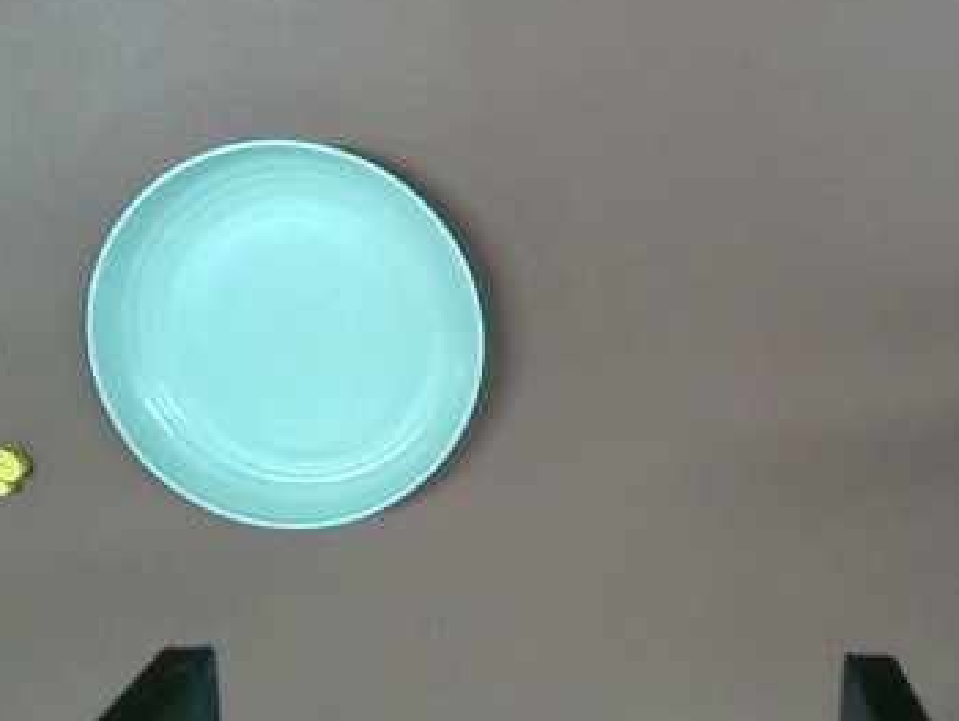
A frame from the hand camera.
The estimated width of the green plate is 20.0 cm.
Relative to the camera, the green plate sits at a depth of 54.8 cm.
